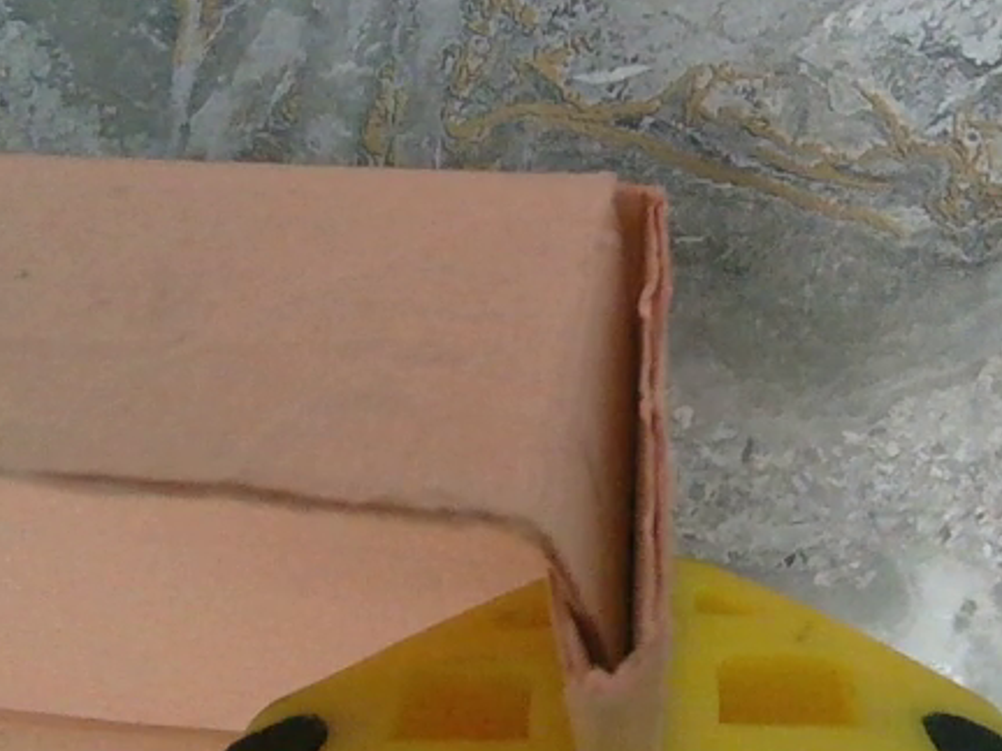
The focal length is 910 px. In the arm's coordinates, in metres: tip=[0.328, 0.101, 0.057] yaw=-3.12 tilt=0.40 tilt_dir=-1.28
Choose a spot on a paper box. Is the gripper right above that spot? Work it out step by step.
Paper box: at (75, 589)
Where the gripper would land: (649, 492)
Error right in the image ≈ -0.081 m
Error up in the image ≈ -0.011 m
Image right, in the arm's axes = (cos(yaw), sin(yaw)) = (cos(-3.12), sin(-3.12)) = (-1.000, -0.022)
Image up, in the arm's axes = (-sin(yaw), cos(yaw)) = (0.022, -1.000)
Move = error right × image right + error up × image up = -0.081 × (-1.000, -0.022) + (-0.011) × (0.022, -1.000) = (0.081, 0.013) m
Target = tip + move = (0.328, 0.101) + (0.081, 0.013) = (0.409, 0.114) m
Distance to move = √(0.081² + 0.013²) = 0.082 m
Lined up (within 0.02 m)? 0.082 ≥ 0.02, so no
